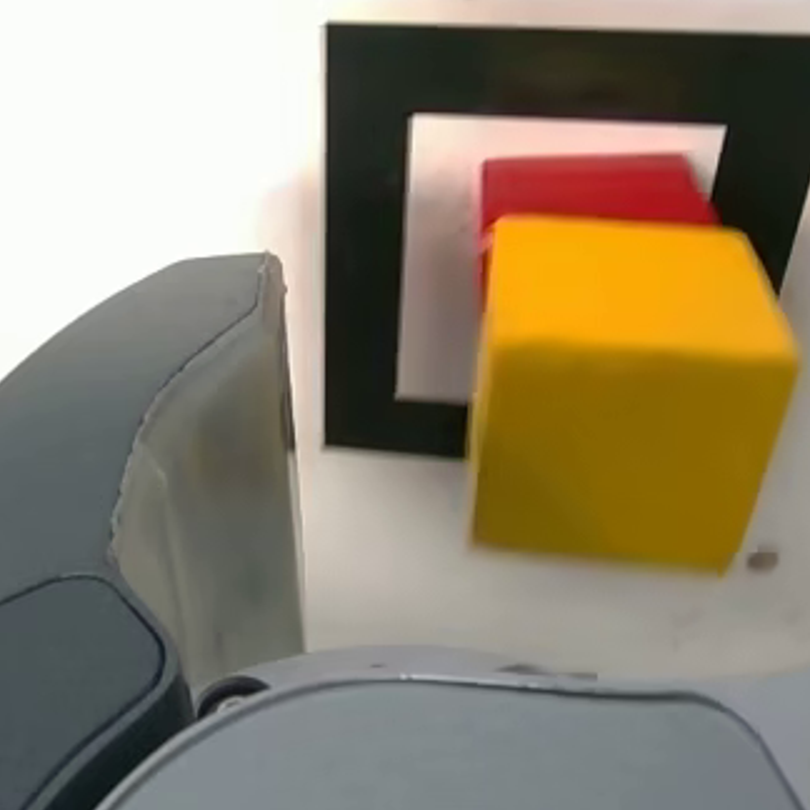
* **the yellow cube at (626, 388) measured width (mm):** 42
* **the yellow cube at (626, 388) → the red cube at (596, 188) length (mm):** 64
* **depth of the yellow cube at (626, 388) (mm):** 136
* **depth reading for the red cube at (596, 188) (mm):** 187
